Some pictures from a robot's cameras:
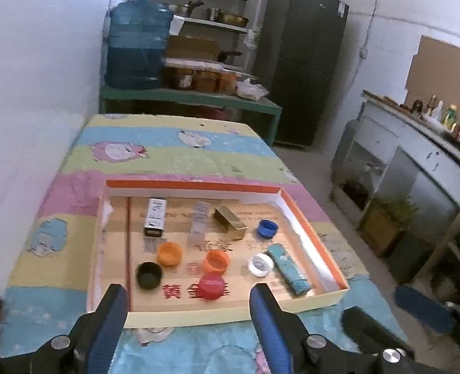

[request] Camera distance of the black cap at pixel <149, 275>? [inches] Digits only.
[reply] 10.8
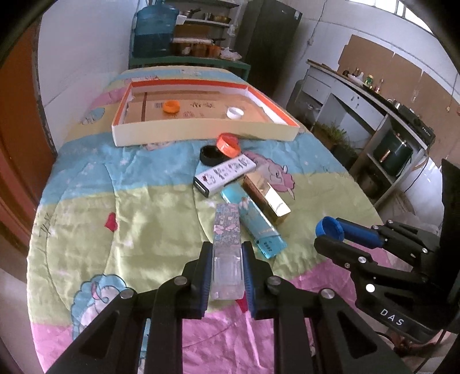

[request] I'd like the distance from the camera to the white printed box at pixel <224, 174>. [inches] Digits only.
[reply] 7.4
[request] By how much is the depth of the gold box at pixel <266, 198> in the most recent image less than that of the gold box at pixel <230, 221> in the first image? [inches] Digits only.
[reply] 8.0
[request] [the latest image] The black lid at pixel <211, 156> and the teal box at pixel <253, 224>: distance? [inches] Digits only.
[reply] 4.0
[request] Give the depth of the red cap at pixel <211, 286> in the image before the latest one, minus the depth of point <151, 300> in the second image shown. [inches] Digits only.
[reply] 8.3
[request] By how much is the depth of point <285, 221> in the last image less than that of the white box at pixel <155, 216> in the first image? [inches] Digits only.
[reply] 6.7
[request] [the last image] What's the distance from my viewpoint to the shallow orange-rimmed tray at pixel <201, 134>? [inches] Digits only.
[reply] 9.0
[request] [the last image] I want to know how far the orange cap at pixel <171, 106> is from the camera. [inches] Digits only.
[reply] 10.2
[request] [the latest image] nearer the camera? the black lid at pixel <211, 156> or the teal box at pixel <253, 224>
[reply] teal box
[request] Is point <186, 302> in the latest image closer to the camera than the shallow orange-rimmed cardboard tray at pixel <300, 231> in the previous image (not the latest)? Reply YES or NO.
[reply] YES
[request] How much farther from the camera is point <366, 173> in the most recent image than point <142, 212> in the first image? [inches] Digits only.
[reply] 24.8
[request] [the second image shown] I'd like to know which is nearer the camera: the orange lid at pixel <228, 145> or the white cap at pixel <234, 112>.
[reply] orange lid
